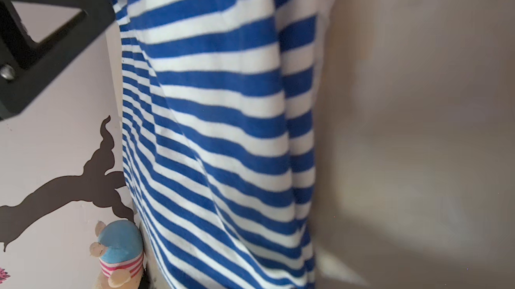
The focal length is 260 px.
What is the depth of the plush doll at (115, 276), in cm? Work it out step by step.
Real span ~ 7.4 cm
Edge pixels: (97, 277), (142, 276)
Span in the image = sqrt((142 - 97)**2 + (277 - 276)**2) = 45 px
Distance = focal length * real span / span in the image = 260 * 7.4 / 45 = 42.8 cm
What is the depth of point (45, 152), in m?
0.46
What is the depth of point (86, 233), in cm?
53.1
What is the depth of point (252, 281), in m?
0.11
